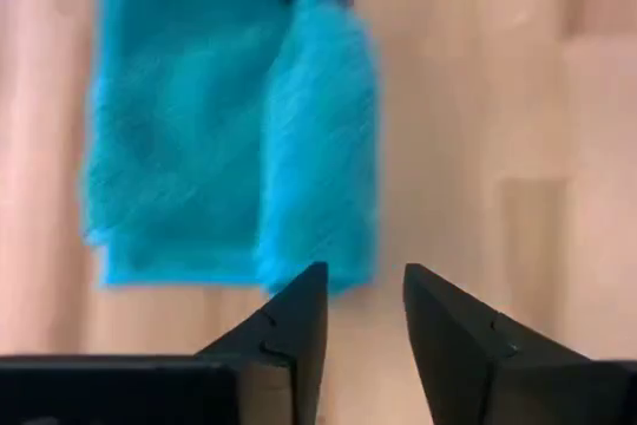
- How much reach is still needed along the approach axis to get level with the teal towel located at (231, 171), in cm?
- 6.2 centimetres
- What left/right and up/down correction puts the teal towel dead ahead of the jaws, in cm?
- Left by 5.6 centimetres, up by 1.8 centimetres
